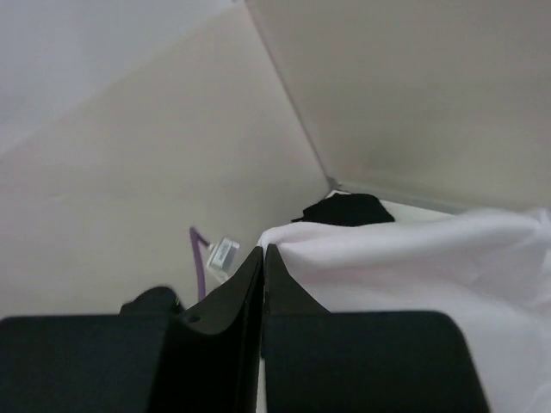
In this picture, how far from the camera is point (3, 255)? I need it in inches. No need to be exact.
24 in or so.

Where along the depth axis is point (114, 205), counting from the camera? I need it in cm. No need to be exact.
Estimated at 72 cm.

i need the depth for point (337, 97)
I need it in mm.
Close to 790 mm.

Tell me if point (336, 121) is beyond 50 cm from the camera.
yes

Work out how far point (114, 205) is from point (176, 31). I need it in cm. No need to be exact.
Roughly 40 cm.

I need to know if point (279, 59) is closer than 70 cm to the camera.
no

